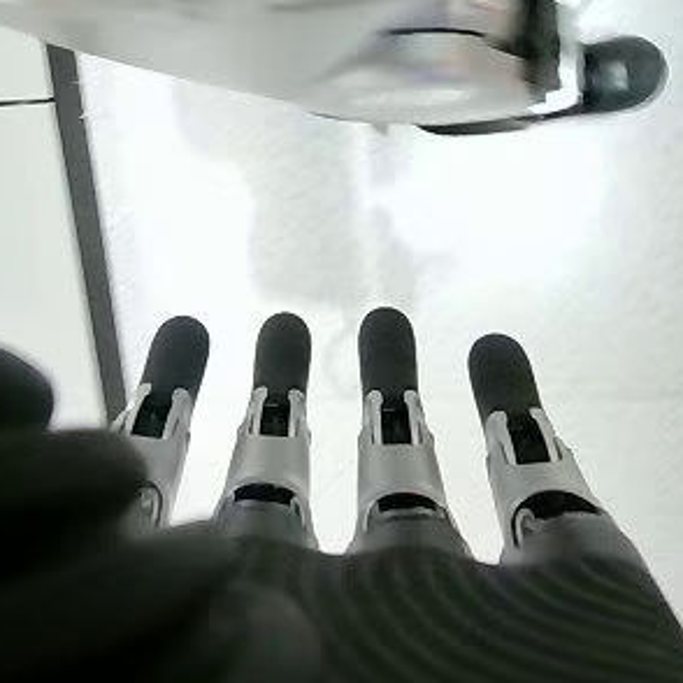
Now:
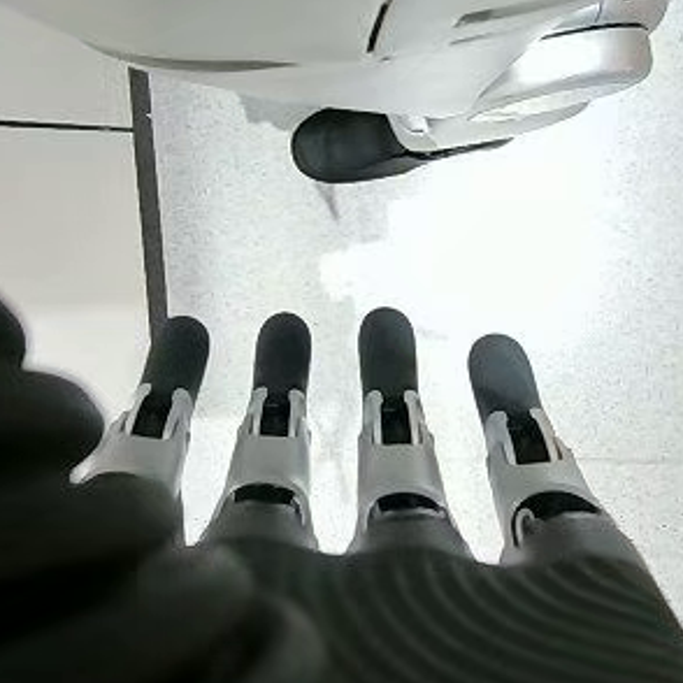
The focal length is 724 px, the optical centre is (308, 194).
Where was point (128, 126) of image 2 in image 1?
[49, 97]
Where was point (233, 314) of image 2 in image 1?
[168, 274]
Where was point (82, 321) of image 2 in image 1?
[3, 289]
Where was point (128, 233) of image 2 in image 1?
[56, 204]
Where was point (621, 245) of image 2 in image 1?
[531, 200]
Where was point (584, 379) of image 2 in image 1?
[497, 326]
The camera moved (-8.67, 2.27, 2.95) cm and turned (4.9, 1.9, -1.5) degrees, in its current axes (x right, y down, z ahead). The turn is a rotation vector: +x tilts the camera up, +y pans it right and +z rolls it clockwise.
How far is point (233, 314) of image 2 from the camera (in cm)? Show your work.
Same point in image 1: (168, 274)
Lens distortion: small
Corrected for the turn = (168, 274) rotated by (-4.9, -1.9, 1.5) degrees = (138, 334)
Parallax in x = 138 − 233 = -95 px
Pixels from centre = 138 − 308 = -170 px
Depth = (focal length × move right − pixels from centre × move ahead) ÷ parallax = (724 × (-8.67) − (-170) × 2.95) ÷ (-95) = (-6277.08 − (-501.5)) ÷ (-95) = -5775.58 ÷ (-95) = 60.8 cm
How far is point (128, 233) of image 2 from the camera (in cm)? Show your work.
Same point in image 1: (56, 204)
Lens distortion: small
Corrected for the turn = (56, 204) rotated by (-4.9, -1.9, 1.5) degrees = (27, 260)
Parallax in x = 27 − 128 = -101 px
Pixels from centre = 27 − 308 = -281 px
Depth = (focal length × move right − pixels from centre × move ahead) ÷ parallax = (724 × (-8.67) − (-281) × 2.95) ÷ (-101) = (-6277.08 − (-828.95)) ÷ (-101) = -5448.13 ÷ (-101) = 53.9 cm
